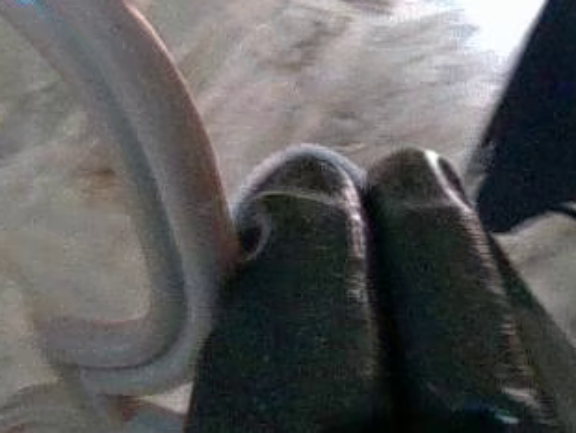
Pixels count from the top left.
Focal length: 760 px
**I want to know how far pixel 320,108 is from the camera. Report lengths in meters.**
It's 1.309m away.

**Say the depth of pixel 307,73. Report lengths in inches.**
About 54.2in.

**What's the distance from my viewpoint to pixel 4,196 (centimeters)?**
It's about 111.0cm away.

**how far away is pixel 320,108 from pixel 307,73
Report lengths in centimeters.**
My estimate is 10.4cm.

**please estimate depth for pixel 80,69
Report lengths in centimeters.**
Somewhere near 6.9cm.

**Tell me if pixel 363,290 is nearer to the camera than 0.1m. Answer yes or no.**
yes

